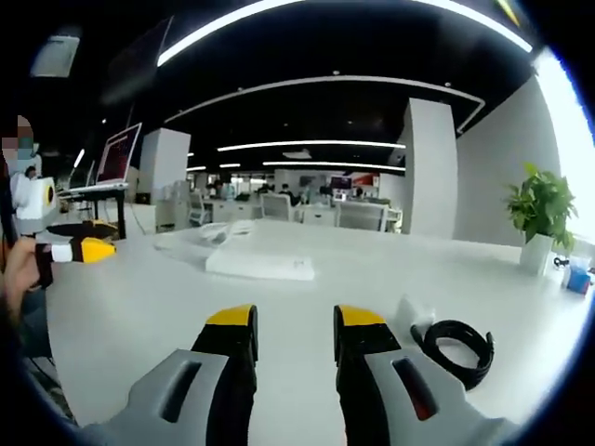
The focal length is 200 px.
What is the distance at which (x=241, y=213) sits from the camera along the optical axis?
9.486 feet

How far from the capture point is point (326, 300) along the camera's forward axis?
0.30 meters

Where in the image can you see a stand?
[121,212]

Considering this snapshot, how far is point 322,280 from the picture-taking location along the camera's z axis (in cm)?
38.2

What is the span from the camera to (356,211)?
1.65 metres

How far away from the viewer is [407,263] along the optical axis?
0.49 m

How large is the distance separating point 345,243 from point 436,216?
2706 millimetres

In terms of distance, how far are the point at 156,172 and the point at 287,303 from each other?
4.73 m

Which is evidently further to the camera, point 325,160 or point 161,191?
point 325,160

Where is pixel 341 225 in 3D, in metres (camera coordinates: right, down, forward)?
(0.408, 0.032, 1.757)

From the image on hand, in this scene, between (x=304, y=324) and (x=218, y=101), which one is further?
(x=218, y=101)

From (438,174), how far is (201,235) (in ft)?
10.69

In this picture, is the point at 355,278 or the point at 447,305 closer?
the point at 447,305

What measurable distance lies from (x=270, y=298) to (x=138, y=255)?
0.37 metres

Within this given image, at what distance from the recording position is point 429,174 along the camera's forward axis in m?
2.51

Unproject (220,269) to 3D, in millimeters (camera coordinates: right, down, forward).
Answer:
(-146, 93, 354)

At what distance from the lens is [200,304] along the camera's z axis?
24.8 centimetres

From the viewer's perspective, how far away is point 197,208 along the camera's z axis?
3246mm
